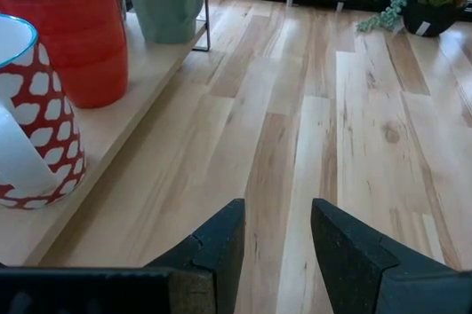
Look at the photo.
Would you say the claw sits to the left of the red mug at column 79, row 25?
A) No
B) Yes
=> A) No
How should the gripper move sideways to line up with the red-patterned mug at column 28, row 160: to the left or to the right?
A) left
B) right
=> A) left
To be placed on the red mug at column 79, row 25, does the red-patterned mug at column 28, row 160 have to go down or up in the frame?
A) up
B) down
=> A) up
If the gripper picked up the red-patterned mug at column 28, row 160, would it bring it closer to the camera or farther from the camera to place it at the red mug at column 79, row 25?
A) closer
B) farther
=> B) farther
